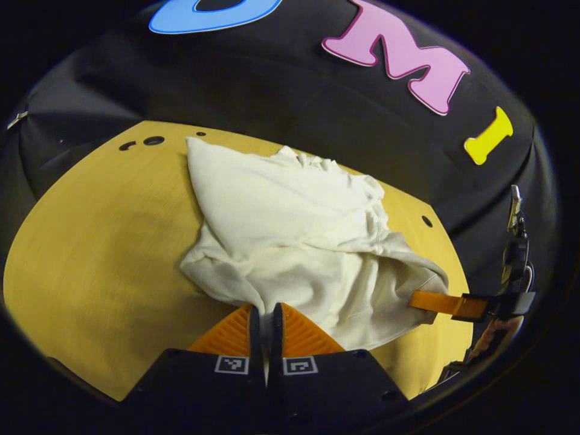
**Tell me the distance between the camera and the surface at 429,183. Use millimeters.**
508

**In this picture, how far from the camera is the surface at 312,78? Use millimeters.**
303

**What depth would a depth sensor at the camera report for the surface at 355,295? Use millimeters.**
189

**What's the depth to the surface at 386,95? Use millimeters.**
310

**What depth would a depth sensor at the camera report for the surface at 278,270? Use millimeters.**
184

